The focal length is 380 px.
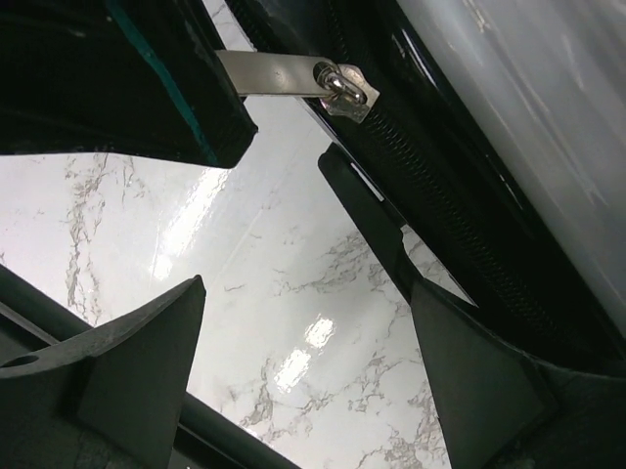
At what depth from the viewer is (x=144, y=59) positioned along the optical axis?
0.216ft

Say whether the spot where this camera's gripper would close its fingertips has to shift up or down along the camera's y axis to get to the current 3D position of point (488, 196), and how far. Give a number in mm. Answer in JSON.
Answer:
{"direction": "up", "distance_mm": 31}

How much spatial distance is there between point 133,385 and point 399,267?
9.6 cm

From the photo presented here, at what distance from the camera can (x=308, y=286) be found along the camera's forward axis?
0.235 metres

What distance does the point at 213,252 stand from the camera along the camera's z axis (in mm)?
237

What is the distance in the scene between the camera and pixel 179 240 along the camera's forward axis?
0.781ft

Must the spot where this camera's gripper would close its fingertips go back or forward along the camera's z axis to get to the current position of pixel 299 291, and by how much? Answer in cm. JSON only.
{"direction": "forward", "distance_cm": 8.7}

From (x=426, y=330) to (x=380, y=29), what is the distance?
95 mm

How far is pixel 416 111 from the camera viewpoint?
0.328 ft

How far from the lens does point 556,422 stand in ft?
0.205

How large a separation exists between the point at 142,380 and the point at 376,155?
85 mm

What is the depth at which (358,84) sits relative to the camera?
0.095m

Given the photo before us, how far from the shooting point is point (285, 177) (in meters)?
0.227

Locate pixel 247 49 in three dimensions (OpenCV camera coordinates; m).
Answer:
(-0.036, -0.107, 0.217)

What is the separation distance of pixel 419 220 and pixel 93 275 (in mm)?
222

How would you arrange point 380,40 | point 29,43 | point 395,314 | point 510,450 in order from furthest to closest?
point 395,314 > point 380,40 > point 510,450 > point 29,43

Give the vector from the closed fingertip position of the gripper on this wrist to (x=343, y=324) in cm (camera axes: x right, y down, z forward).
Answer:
(2.2, 3.5, 8.8)

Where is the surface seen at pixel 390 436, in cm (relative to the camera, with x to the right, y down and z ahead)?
(5.1, 13.0, 24.5)

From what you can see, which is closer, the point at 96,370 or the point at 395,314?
the point at 96,370

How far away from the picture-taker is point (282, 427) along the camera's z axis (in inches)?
9.87

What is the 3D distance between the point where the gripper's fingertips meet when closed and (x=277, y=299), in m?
0.093

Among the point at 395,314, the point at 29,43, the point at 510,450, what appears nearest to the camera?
the point at 29,43

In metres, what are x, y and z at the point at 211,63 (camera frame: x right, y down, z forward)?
(-0.018, -0.032, 0.071)

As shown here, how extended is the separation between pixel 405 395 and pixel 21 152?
0.235 metres

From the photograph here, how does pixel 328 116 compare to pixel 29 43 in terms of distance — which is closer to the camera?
pixel 29 43

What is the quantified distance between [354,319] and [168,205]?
0.441 feet
